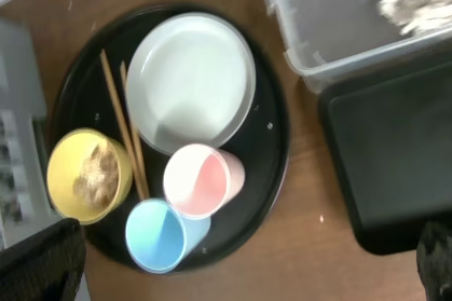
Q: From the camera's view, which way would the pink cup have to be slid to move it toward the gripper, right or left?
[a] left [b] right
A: b
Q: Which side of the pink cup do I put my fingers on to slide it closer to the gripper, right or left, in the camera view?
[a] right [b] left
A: b
